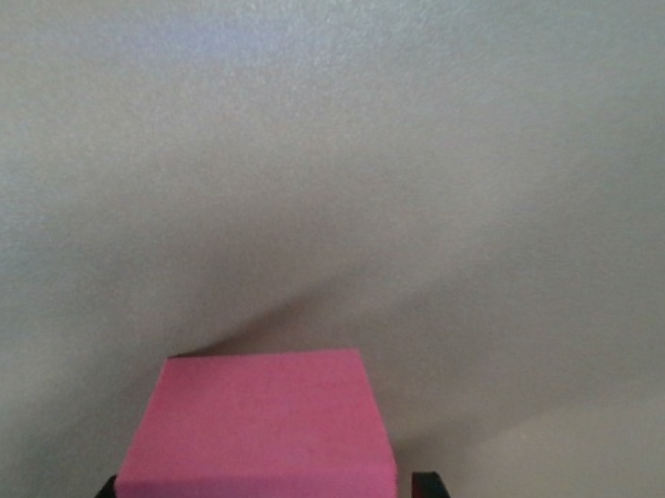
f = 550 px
> What's the depth of the red block seen at [260, 491] in this frame?
It's roughly 0.109 meters from the lens.
> What's the straight distance from the red block seen at [260, 491] over to the spot at [126, 97]?
Looks like 0.104 meters.
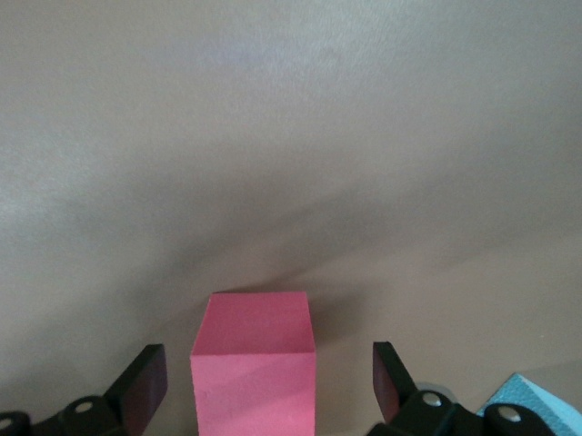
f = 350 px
> What's the depth of the red cube seen at [255, 368] in this frame?
It's roughly 0.166 meters from the lens.
> What's the straight distance from the spot at [251, 246] over to the red cube seen at [255, 368]?
Looks like 0.070 meters.
